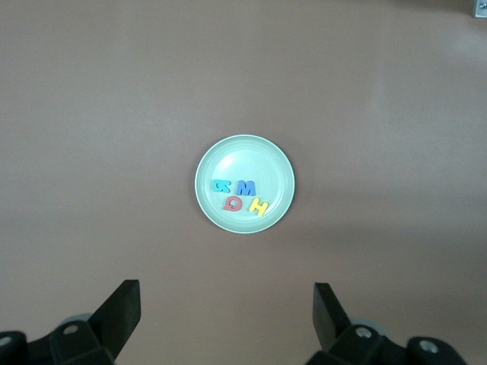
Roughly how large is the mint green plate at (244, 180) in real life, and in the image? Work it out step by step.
Real size ≈ 19.9 cm
Opposite edges: (244, 134), (244, 233)
Size in the image = 233 - 134 = 99 px
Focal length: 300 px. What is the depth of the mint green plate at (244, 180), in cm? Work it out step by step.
Distance from the camera = focal length · real size / size in the image = 300 · 19.9 / 99 = 60.3 cm
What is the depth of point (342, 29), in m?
0.59
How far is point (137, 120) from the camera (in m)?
0.60
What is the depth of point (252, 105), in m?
0.60
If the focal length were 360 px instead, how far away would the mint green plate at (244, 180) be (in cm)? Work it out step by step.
Distance from the camera = focal length · real size / size in the image = 360 · 19.9 / 99 = 72.4 cm
